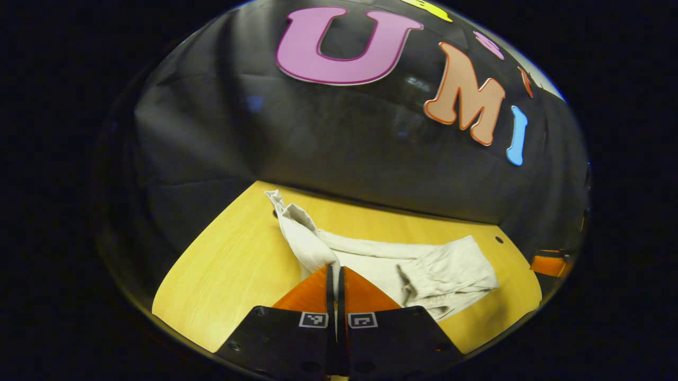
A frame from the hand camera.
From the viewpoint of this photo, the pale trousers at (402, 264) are 27.7 cm away.
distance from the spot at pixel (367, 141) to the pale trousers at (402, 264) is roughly 29.8 cm
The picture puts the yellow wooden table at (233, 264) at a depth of 22.3 cm.
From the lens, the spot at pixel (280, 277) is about 23.5 cm away.
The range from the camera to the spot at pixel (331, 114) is 31.7 cm.
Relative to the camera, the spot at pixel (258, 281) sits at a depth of 21.3 cm.
